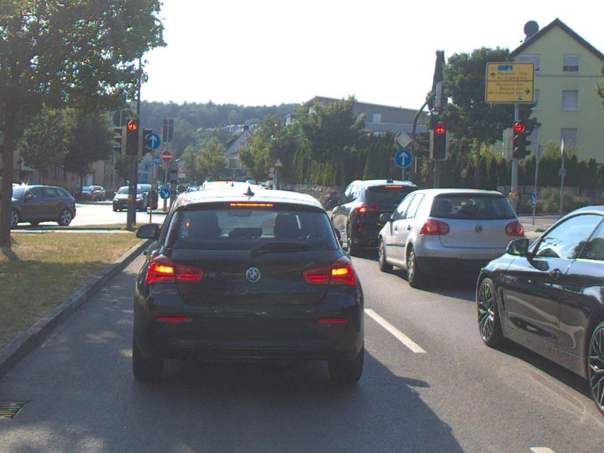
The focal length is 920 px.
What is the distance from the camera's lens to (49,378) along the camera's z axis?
278 inches

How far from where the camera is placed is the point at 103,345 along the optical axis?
8565 mm

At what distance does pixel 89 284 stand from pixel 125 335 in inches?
141

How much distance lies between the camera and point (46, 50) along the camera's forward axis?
52.4ft

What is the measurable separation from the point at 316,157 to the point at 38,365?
56.9 m

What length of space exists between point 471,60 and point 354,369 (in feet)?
170

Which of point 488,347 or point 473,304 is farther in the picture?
point 473,304

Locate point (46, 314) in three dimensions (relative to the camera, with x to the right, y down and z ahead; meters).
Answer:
(-2.68, 0.88, 9.61)

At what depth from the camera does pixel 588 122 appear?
71.8 m

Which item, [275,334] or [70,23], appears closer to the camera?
[275,334]

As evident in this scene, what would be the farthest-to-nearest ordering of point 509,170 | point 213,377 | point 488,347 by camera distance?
point 509,170, point 488,347, point 213,377

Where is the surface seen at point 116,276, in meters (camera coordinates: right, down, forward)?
(-3.05, 0.79, 15.06)

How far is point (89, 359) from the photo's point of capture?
7.84m

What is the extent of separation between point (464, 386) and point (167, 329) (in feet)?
7.70

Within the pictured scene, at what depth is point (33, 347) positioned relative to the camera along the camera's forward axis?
8045 millimetres

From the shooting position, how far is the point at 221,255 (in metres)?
6.51

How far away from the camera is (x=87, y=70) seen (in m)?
17.1

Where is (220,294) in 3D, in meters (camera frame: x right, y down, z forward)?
(-0.57, 0.45, 6.48)

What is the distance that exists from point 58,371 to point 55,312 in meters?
2.68

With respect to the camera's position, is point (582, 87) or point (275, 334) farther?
point (582, 87)

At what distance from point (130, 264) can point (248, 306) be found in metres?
11.2

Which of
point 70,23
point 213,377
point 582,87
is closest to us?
point 213,377

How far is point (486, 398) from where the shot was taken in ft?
22.7
